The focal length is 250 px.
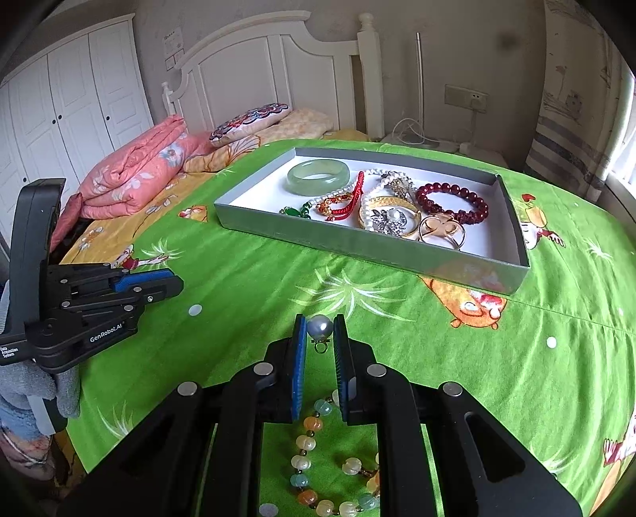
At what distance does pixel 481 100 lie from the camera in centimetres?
64.7

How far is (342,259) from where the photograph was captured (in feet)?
0.653

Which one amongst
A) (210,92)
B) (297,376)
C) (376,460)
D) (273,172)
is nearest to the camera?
(297,376)

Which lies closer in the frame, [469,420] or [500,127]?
[469,420]

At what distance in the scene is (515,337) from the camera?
0.408 feet

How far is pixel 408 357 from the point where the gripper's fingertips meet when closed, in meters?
0.057

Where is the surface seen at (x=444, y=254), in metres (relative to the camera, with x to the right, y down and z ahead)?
(0.085, -0.006, 0.152)

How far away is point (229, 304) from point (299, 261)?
67 mm

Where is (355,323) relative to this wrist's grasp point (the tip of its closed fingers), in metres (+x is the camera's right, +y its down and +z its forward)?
(0.022, 0.003, 0.027)

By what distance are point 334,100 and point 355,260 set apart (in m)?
1.020

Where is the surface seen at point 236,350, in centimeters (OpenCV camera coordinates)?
(-5.6, 5.9, 15.0)

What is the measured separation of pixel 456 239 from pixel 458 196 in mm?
89

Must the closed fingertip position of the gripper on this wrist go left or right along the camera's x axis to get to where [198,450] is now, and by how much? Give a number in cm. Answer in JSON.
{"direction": "left", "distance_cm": 3.3}

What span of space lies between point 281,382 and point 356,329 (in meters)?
0.092

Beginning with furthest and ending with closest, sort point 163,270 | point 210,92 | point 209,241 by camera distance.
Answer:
point 210,92, point 209,241, point 163,270

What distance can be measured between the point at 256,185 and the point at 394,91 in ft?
2.922

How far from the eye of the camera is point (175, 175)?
0.955 metres

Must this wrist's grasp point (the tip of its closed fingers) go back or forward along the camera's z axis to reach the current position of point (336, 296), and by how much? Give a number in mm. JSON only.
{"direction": "forward", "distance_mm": 43}

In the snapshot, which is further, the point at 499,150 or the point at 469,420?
the point at 499,150

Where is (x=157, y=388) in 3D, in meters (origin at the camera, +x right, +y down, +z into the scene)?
(-0.117, 0.090, 0.131)

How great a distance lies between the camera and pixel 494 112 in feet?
2.133

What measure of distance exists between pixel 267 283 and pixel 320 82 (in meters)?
1.067

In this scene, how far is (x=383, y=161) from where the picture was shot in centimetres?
29.5

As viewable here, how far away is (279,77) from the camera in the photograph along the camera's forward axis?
922 mm

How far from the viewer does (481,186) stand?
244 mm

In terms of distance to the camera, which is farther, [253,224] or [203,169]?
[203,169]

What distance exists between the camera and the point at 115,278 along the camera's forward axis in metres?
0.158
